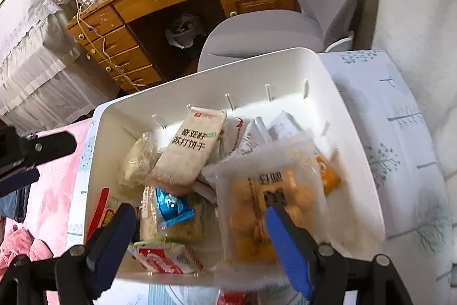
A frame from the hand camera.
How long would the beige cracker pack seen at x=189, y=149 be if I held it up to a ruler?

roughly 5in

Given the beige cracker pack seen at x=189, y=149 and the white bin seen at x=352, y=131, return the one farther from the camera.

the beige cracker pack

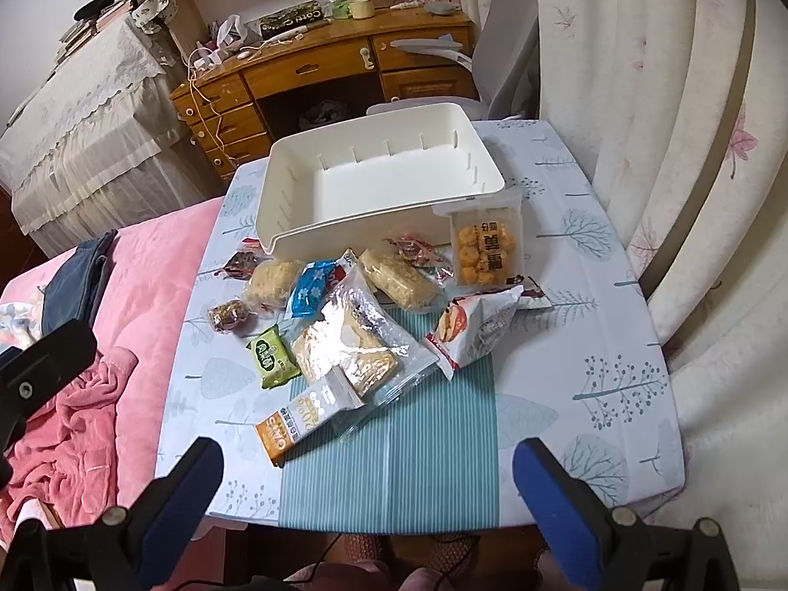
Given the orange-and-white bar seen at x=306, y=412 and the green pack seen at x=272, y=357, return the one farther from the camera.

the green pack

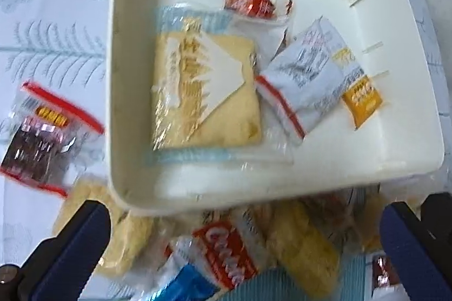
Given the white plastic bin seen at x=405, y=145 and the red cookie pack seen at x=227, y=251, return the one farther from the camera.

the white plastic bin

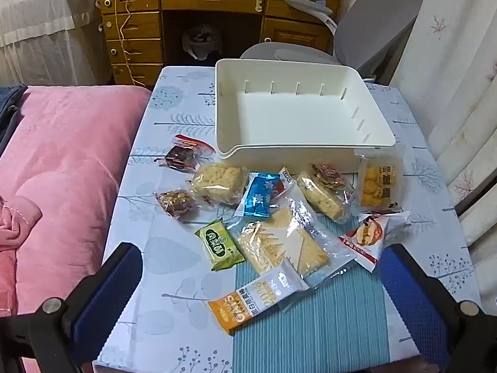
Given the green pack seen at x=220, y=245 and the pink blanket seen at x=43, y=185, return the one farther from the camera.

the pink blanket

